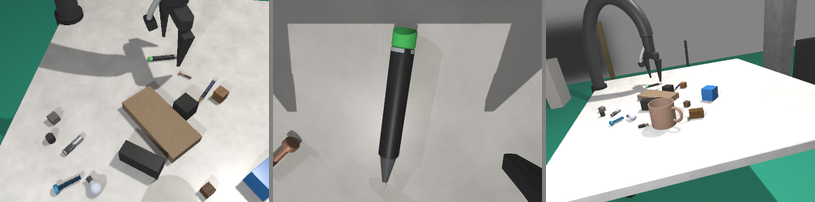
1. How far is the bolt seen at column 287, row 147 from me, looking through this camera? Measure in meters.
The bolt seen at column 287, row 147 sits about 0.118 m away.
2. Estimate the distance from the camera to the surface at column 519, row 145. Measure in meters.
The camera is 0.133 m from the surface at column 519, row 145.
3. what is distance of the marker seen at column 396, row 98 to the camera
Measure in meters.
I'd say 0.109 m.
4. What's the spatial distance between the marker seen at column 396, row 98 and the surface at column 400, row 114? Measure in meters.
Estimated: 0.010 m.
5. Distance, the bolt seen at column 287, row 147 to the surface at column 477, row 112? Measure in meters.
It comes to 0.114 m.
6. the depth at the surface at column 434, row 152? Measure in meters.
I'd say 0.133 m.
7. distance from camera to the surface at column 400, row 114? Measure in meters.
Around 0.112 m.
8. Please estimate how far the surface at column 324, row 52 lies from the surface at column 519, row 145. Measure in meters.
Approximately 0.130 m.
